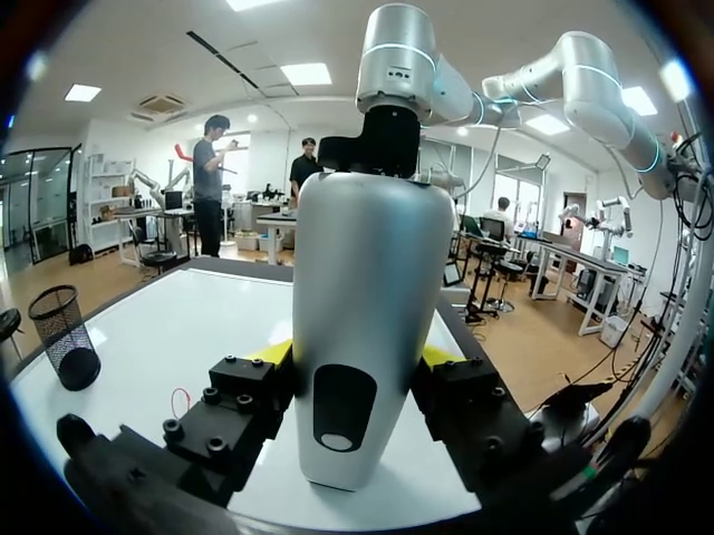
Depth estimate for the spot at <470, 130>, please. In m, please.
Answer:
3.66 m.
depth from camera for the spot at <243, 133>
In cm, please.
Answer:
459 cm.
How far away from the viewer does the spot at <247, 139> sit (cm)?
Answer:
464 cm.
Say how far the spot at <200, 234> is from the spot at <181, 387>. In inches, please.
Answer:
85 in.
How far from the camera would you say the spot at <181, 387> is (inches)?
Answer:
6 in.
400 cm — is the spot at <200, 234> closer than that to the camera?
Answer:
Yes.
